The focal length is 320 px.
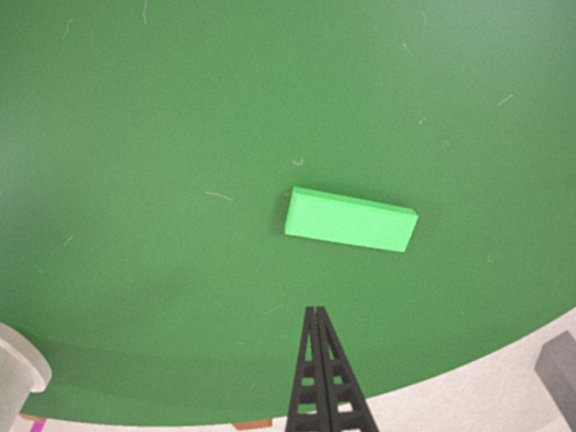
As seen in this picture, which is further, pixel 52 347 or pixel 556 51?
pixel 52 347

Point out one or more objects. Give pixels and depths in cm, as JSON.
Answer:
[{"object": "block", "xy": [349, 220], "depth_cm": 15.9}]

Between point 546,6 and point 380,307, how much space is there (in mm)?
222

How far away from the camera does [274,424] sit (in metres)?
1.814

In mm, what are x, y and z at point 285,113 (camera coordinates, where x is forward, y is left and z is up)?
(147, 1, 48)

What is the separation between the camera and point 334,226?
0.160 meters

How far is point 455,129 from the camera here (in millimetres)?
151

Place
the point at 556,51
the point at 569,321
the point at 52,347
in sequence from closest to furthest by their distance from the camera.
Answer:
the point at 556,51 → the point at 52,347 → the point at 569,321

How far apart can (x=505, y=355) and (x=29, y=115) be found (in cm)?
240.3

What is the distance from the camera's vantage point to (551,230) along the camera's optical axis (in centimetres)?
18.3

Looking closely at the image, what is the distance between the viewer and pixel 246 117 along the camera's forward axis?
0.481 feet

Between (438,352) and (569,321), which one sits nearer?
(438,352)

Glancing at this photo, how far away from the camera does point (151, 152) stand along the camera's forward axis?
152 mm

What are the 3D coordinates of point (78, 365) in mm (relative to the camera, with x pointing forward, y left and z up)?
(232, 193, -141)

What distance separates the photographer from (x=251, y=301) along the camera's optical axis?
0.195m

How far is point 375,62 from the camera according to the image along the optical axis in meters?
0.136

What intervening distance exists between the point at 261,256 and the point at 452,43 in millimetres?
156

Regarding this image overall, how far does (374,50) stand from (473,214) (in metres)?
0.114
